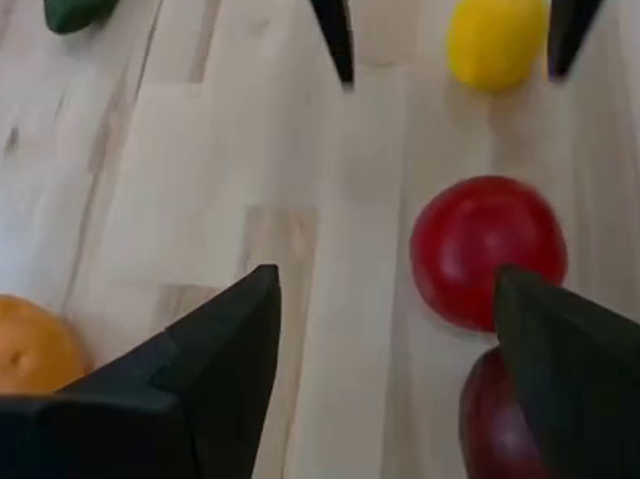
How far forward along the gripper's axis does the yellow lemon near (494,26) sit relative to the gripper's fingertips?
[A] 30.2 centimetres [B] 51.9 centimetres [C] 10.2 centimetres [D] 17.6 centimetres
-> D
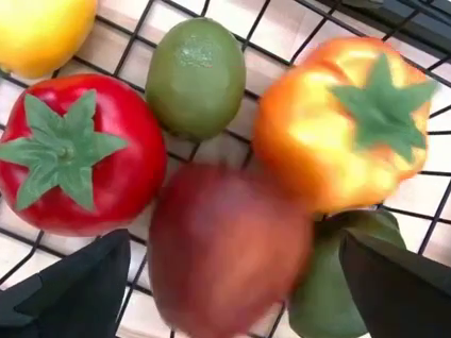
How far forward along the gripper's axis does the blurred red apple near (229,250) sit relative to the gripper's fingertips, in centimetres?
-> 1.8 centimetres
